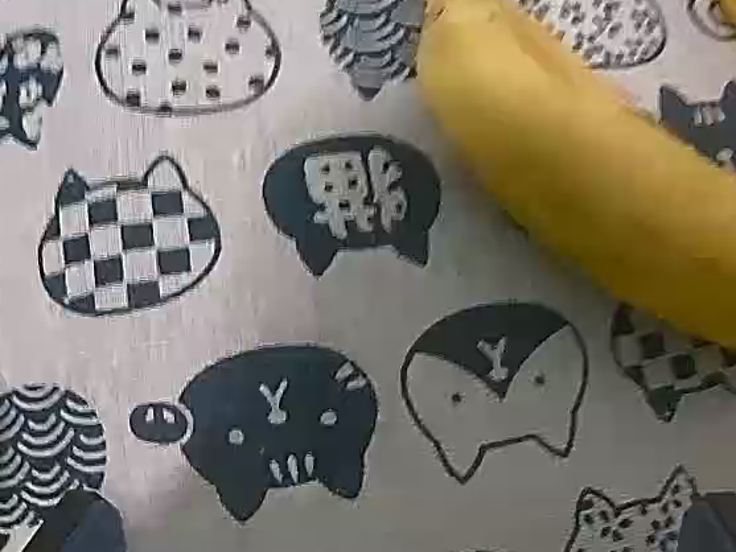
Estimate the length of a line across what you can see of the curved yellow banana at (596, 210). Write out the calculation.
Real span: about 3.6 cm
Edge pixels: (560, 256), (663, 127)
Apparent span = sqrt((663 - 560)^2 + (256 - 127)^2) = 165 px
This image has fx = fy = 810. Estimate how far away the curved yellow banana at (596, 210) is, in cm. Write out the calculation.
Distance from the camera = focal length * real span / apparent span = 810 * 3.6 / 165 = 17.7 cm
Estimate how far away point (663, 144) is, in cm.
16.5
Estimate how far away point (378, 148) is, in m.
0.18
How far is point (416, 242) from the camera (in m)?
0.18
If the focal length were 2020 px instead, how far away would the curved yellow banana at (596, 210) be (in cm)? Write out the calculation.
Distance from the camera = focal length * real span / apparent span = 2020 * 3.6 / 165 = 44.1 cm
